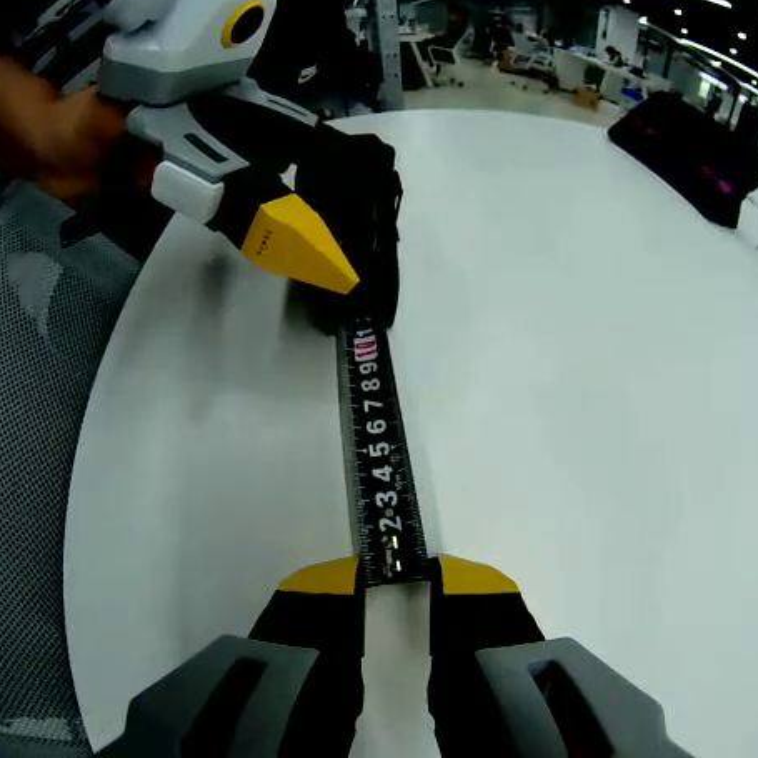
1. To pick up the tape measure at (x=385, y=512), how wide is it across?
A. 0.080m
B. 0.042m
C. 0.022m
C
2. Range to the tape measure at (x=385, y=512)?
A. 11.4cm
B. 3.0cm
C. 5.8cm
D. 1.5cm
A
